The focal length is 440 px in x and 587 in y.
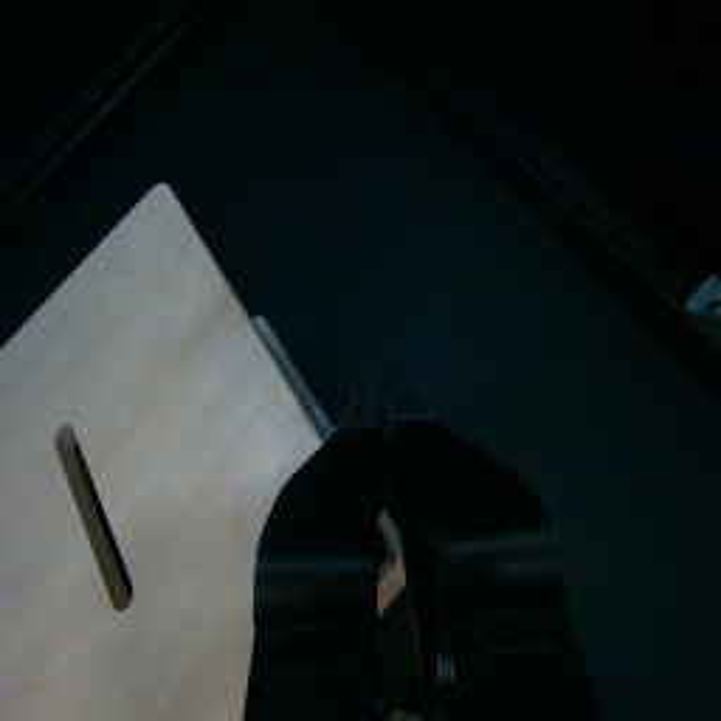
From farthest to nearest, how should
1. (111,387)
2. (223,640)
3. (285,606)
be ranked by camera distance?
(111,387) > (223,640) > (285,606)

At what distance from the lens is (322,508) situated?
81 millimetres

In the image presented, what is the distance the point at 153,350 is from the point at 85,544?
2.02 inches

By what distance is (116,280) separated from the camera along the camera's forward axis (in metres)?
0.166

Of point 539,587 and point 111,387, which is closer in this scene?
point 539,587

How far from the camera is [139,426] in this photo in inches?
5.80

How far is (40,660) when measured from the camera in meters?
0.133

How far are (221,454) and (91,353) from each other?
63 millimetres

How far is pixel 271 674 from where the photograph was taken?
0.067 meters

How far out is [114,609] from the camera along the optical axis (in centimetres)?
13.3

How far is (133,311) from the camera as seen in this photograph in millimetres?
160

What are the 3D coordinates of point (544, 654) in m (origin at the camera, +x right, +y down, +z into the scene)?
(0.028, 0.035, 0.068)

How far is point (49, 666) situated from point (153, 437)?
5.8 cm

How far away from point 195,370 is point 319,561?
0.093 metres

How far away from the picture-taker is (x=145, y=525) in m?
0.138

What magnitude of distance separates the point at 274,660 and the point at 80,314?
14.2 centimetres

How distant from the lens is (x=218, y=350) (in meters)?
0.148

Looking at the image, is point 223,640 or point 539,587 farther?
point 223,640

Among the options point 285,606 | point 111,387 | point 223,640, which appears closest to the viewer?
point 285,606

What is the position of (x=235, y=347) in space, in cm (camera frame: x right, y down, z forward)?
(-4.2, -0.3, 14.7)

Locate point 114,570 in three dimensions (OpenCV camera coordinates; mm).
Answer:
(-77, 49, 136)
